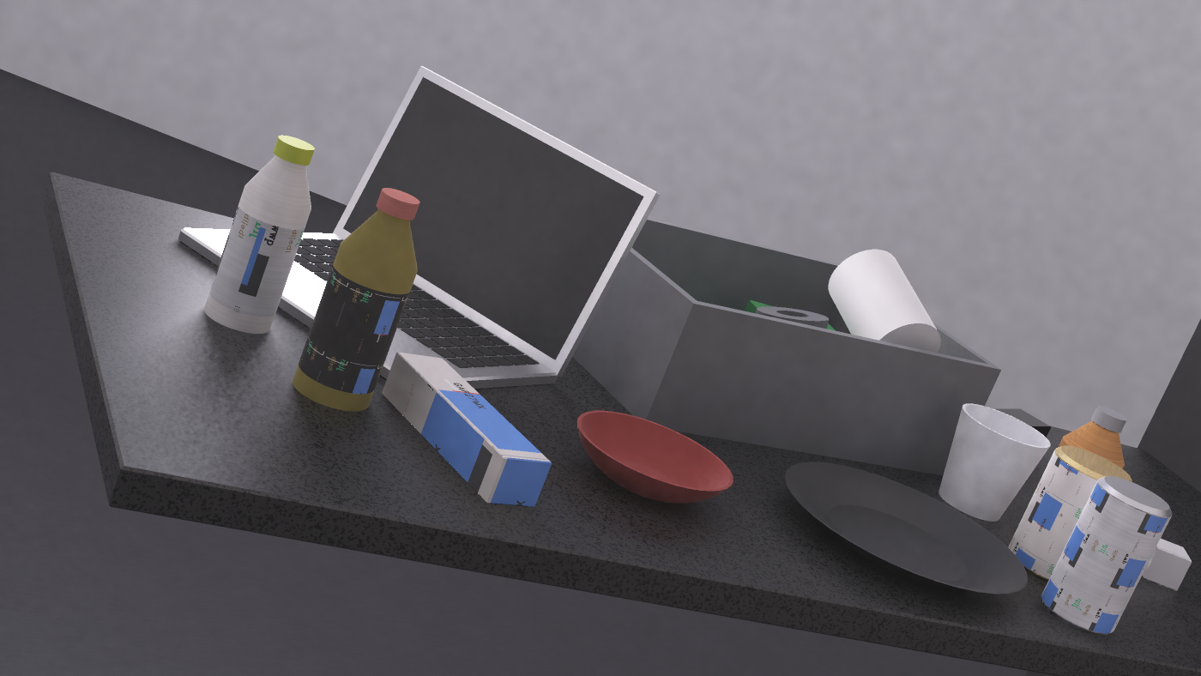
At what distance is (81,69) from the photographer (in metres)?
4.698

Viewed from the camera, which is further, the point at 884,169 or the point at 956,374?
the point at 884,169

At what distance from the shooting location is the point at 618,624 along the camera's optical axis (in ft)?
9.736

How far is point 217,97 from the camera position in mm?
4684

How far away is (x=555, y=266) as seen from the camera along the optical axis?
1667mm

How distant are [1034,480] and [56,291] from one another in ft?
6.838

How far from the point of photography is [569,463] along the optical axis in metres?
1.479

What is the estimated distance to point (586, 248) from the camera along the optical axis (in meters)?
1.655

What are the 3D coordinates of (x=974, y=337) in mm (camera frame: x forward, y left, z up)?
(4660, -940, 1)

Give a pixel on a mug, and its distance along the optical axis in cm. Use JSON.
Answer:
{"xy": [881, 301], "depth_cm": 179.0}

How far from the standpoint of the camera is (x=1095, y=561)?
60.66 inches

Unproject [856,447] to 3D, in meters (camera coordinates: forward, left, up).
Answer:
(1.768, -0.244, -0.104)

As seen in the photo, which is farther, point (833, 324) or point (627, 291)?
point (833, 324)

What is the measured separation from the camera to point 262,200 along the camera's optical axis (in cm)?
145.2

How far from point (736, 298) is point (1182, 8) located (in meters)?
2.855

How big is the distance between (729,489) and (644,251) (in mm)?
380

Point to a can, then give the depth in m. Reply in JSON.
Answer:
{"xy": [1106, 555], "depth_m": 1.536}

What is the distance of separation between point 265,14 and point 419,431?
3391 mm

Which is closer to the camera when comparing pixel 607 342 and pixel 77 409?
pixel 607 342
